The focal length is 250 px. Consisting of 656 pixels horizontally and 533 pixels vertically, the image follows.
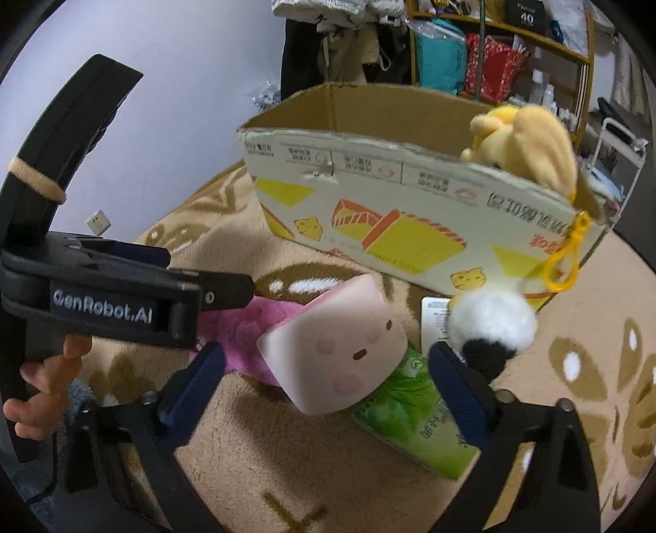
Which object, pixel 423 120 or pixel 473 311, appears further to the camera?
pixel 423 120

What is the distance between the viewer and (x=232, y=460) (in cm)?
13.0

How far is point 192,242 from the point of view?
0.287 m

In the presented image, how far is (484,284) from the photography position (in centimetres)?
14.8

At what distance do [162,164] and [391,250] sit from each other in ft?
3.590

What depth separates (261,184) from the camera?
18.7 centimetres

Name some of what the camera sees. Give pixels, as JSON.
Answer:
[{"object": "yellow plush", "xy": [529, 140]}]

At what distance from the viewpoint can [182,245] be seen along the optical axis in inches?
11.26

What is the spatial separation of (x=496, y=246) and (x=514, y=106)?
3.090 ft

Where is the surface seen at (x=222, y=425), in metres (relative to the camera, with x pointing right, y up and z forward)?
(-0.076, -0.110, 0.147)

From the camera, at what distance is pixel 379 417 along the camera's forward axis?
0.117m

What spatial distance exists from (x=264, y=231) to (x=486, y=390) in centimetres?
23.5

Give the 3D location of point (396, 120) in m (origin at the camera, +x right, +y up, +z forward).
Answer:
(0.072, 0.157, 0.222)

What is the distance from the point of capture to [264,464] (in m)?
0.128

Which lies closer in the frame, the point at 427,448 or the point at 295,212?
the point at 427,448

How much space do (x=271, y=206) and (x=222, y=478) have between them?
217 mm

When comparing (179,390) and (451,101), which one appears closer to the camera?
(179,390)

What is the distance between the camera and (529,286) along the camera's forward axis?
0.125 m
